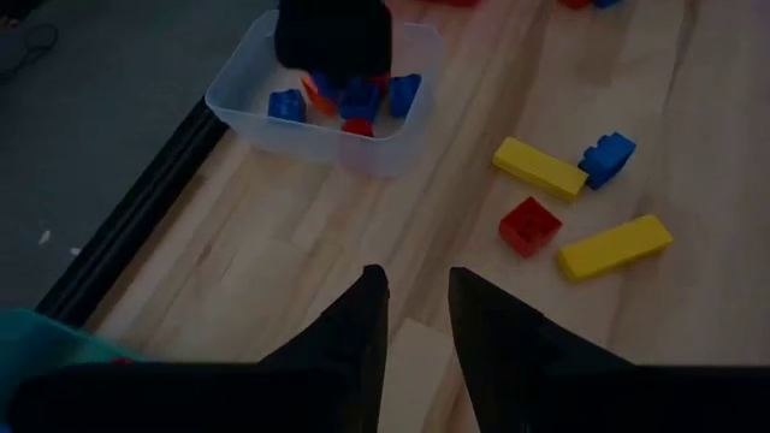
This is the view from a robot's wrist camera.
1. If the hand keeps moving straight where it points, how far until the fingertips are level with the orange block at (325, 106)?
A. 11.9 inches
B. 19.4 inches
A
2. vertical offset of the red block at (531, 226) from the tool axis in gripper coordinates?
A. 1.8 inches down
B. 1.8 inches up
A
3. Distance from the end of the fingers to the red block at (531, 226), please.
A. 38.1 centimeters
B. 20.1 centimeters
B
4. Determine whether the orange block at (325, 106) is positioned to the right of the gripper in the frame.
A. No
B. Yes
A
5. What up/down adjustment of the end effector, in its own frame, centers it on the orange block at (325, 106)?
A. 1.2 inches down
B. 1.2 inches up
B
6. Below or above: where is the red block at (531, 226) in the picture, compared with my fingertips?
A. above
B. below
A
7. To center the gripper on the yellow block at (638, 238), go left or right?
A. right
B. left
A
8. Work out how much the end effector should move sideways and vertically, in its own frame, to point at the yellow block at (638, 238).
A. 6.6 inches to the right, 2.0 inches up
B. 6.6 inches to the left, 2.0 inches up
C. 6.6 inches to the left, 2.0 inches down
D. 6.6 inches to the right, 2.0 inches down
D
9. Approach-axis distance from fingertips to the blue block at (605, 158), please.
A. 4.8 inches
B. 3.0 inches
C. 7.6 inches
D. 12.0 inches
C
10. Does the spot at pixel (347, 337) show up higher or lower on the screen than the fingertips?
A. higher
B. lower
B
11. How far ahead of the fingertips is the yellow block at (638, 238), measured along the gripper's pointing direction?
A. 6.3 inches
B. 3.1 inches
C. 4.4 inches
A
